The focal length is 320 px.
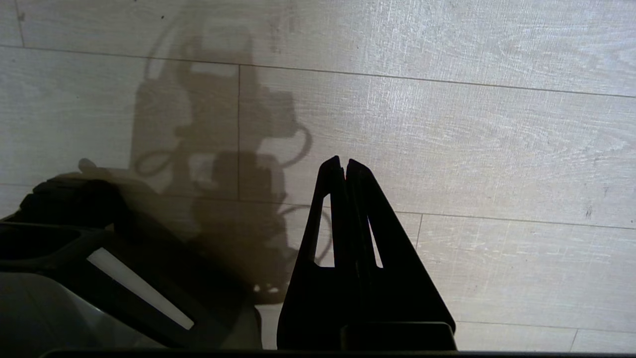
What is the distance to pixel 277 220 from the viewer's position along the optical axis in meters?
0.494

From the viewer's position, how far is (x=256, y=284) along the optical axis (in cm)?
53.0

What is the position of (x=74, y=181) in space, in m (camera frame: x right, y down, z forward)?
(-0.337, 0.004, 0.436)

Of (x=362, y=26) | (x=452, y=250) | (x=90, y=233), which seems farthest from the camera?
(x=452, y=250)

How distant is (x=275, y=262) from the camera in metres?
0.517

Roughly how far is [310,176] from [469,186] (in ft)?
0.776

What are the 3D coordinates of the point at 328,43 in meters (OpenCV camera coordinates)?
(0.010, -0.177, 0.420)

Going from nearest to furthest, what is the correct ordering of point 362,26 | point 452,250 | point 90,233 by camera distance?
point 90,233, point 362,26, point 452,250

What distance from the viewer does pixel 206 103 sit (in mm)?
445

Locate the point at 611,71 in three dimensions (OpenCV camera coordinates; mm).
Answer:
(393, -144, 428)

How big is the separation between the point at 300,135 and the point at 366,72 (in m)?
0.124

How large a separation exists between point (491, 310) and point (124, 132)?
2.127 ft

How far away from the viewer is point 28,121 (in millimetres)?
450

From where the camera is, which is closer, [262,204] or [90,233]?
[90,233]

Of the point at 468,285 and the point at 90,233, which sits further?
the point at 468,285

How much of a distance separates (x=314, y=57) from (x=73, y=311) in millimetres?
370

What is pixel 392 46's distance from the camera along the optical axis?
1.379 ft

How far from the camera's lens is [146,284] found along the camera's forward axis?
0.986 ft

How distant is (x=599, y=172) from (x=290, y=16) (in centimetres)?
50.0

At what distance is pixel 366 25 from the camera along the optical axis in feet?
1.355

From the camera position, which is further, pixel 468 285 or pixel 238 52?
pixel 468 285

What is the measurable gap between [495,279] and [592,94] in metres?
0.307

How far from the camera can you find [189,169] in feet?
1.552
